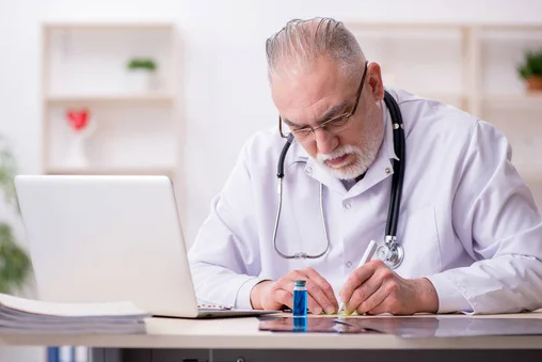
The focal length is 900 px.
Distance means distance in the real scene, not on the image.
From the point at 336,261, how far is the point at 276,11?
303cm

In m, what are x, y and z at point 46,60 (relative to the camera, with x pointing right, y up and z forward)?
(-1.20, 0.64, 4.79)

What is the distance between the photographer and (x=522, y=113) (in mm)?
5064

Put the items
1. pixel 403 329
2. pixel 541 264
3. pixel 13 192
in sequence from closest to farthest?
pixel 403 329, pixel 541 264, pixel 13 192

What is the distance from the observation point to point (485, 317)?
171 cm

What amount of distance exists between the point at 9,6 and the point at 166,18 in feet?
2.91

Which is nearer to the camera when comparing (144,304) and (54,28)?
(144,304)

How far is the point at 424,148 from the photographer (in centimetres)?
219

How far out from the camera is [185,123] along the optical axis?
4994 millimetres

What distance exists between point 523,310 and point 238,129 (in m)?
3.19

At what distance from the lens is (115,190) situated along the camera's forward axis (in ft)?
5.00

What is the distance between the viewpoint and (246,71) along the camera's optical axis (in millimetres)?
4960

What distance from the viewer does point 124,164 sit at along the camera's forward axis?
4.96m

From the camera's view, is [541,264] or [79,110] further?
[79,110]

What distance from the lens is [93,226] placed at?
1.54 meters

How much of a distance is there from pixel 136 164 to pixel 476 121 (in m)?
3.03

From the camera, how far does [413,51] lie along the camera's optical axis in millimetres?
5037

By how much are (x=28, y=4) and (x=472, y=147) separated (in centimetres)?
351

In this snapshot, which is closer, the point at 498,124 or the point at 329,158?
the point at 329,158

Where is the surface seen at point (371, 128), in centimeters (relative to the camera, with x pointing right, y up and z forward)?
(24, 12, 213)

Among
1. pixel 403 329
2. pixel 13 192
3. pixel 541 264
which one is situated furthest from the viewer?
pixel 13 192

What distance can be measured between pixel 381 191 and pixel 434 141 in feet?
0.61

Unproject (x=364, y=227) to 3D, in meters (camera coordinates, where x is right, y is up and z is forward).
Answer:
(0.22, -0.11, 2.14)
